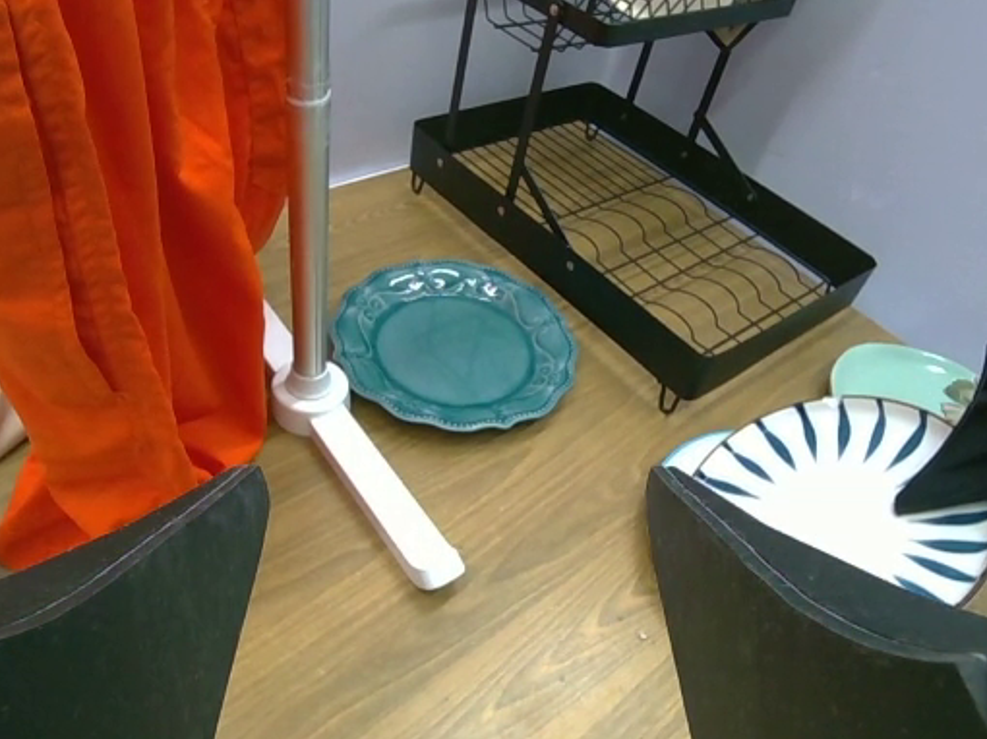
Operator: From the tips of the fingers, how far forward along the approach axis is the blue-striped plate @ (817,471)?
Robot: Around 0.212 meters to go.
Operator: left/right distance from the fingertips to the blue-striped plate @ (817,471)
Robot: Something like 0.238 meters to the right.
